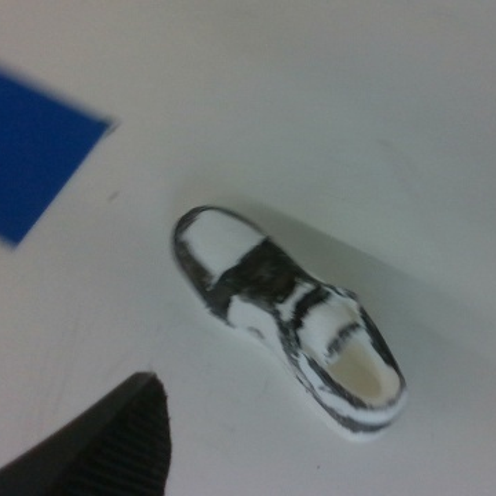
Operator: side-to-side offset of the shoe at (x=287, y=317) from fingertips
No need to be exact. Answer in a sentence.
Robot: Measured left/right from the fingertips, the shoe at (x=287, y=317) sits 3 centimetres left.
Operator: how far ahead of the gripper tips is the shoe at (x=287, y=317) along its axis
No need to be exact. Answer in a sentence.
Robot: Along the tool axis, the shoe at (x=287, y=317) sits beyond the tool tip by 19 centimetres.
